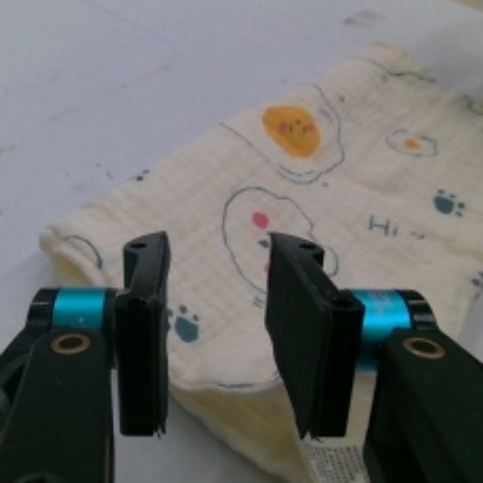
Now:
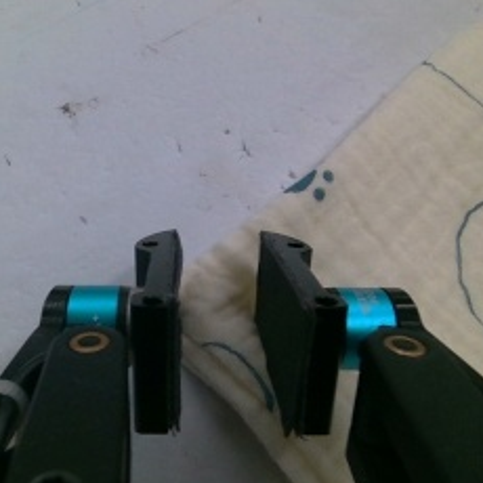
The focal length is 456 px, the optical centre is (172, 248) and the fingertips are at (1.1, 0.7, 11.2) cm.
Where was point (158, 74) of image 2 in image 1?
[57, 132]
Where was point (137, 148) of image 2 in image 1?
[38, 173]
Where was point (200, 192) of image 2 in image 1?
[77, 197]
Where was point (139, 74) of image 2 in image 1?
[44, 132]
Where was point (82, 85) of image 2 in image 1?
[5, 138]
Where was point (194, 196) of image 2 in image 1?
[73, 199]
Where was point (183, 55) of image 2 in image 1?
[75, 122]
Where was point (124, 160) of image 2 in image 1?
[29, 180]
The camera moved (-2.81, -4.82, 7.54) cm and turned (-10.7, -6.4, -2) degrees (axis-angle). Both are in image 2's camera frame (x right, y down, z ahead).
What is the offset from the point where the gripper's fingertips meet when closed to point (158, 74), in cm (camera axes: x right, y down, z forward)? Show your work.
In image 1: (57, 132)
Lens distortion: small
With the camera's turn undone = (57, 132) rotated by (10.7, 6.4, 2) degrees = (110, 36)
Parallax in x = 110 − 158 = -48 px
Pixels from centre = 110 − 172 = -62 px
Depth = (focal length × move right − pixels from centre × move ahead) ÷ parallax = (456 × (-2.81) − (-62) × 7.54) ÷ (-48) = (-1281.36 − (-467.48)) ÷ (-48) = -813.88 ÷ (-48) = 17.0 cm
Right of the camera = (x − centre x) × depth ÷ focal length = (158 − 172) × 17.0 ÷ 456 = -0.5 cm
Down from the camera = (y − centre y) × depth ÷ focal length = (74 − 248) × 17.0 ÷ 456 = -6.5 cm
From the fingertips = (right, down, depth) − fingertips = (-0.5, -6.5, 17.0) − (1.1, 0.7, 11.2) = (-1.6, -7.2, 5.8) cm
Would the fingertips close on that exact spot? no
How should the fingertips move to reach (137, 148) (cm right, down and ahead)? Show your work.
In image 1: (38, 173)
Lens distortion: small
With the camera's turn undone = (38, 173) rotated by (10.7, 6.4, 2) degrees = (91, 81)
Parallax in y = 81 − 148 = -67 px
Pixels from centre = 81 − 248 = -167 px
Depth = (focal length × move down − pixels from centre × move ahead) ÷ parallax = (456 × (-4.82) − (-167) × 7.54) ÷ (-67) = (-2197.92 − (-1259.18)) ÷ (-67) = -938.74 ÷ (-67) = 14.0 cm
Right of the camera = (x − centre x) × depth ÷ focal length = (137 − 172) × 14.0 ÷ 456 = -1.1 cm
Down from the camera = (y − centre y) × depth ÷ focal length = (148 − 248) × 14.0 ÷ 456 = -3.1 cm
From the fingertips = (right, down, depth) − fingertips = (-1.1, -3.1, 14.0) − (1.1, 0.7, 11.2) = (-2.2, -3.8, 2.8) cm
Would the fingertips close on that exact spot? no
